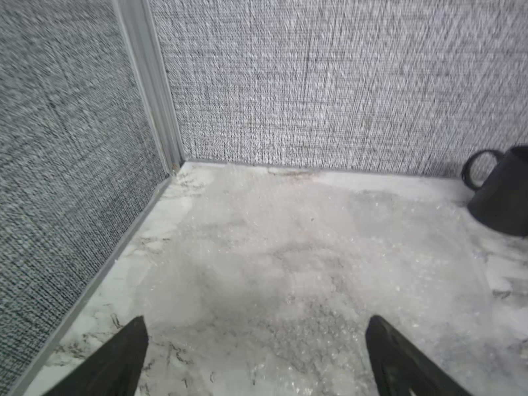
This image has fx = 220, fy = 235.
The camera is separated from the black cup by 0.310 meters.
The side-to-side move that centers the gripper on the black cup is 0.352 meters to the right.
